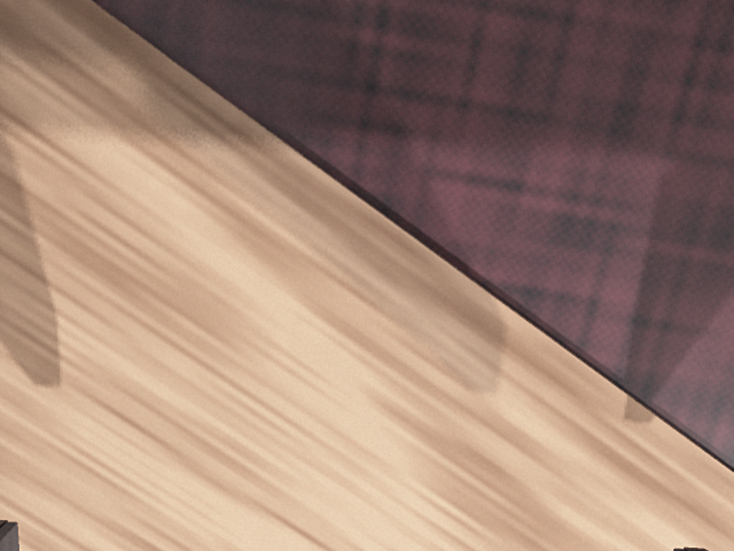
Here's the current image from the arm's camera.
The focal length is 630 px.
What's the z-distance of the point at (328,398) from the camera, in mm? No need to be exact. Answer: 122
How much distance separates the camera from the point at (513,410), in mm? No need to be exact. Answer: 122
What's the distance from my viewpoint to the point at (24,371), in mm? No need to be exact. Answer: 122
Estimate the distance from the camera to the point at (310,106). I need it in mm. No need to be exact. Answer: 112
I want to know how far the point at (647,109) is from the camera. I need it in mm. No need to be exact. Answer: 111
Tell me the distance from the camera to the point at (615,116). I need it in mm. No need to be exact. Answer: 112
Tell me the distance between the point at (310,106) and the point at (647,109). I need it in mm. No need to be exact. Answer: 59
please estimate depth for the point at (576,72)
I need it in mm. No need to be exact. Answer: 110
